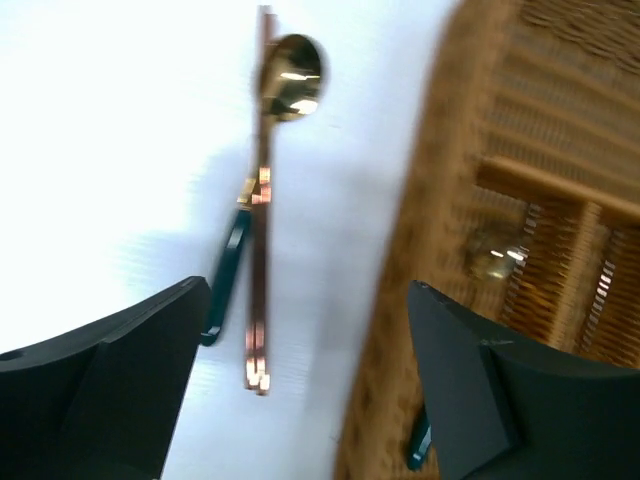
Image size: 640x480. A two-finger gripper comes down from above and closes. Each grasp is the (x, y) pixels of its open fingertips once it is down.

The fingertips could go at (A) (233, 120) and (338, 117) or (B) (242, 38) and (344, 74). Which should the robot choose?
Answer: B

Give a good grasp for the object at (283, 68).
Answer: [[231, 31], [349, 115]]

